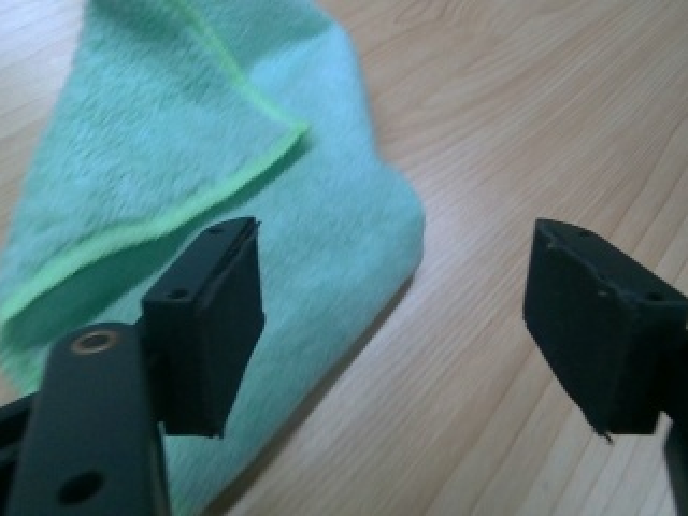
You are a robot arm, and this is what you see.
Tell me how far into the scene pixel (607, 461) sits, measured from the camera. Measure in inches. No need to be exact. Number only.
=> 6
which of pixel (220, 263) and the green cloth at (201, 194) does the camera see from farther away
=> green cloth at (201, 194)
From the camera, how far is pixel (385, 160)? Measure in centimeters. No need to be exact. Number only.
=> 20
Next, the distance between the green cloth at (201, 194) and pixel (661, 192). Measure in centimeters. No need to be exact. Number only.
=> 20
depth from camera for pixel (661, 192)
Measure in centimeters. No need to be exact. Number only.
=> 21
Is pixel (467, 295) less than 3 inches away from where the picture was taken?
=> No.
